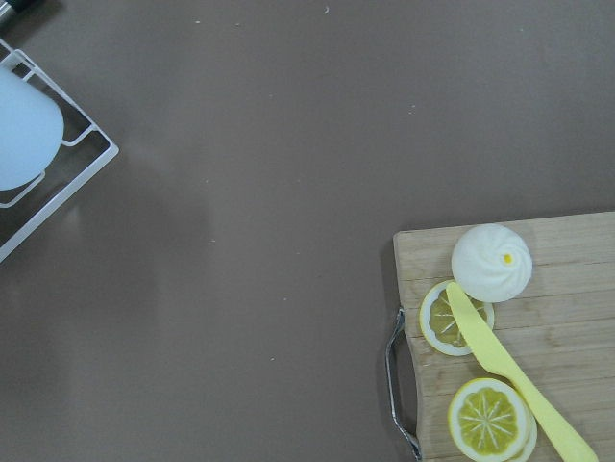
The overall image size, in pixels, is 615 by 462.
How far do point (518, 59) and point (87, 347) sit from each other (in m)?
0.453

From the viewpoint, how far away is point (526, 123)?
39.9cm

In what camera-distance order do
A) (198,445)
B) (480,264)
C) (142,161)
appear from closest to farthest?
(480,264) → (198,445) → (142,161)

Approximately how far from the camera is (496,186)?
389 mm

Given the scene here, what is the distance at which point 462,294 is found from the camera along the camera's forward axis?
350 millimetres

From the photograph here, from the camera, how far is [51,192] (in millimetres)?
384

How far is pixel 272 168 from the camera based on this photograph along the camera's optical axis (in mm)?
391

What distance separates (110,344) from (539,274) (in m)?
0.353

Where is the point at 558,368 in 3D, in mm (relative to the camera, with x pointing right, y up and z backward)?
(196, -105, -349)

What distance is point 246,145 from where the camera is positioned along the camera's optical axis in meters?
0.394

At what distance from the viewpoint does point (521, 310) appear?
1.170 feet

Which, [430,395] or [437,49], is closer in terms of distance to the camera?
[430,395]

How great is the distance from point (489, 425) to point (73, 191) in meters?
0.383

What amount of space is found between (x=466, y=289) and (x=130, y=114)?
32.2 centimetres

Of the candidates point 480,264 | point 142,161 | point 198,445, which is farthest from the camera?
point 142,161

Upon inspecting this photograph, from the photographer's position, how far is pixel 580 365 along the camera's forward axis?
0.350 m

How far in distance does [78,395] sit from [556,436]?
372mm

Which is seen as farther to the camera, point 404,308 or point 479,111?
point 479,111

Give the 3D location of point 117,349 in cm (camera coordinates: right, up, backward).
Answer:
(-15.5, -9.5, -36.5)

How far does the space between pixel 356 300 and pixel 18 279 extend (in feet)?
0.929

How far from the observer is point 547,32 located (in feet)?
1.359

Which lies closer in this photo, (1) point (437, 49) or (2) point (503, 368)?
(2) point (503, 368)

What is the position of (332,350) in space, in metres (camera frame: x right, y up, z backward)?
(0.020, -0.096, -0.366)
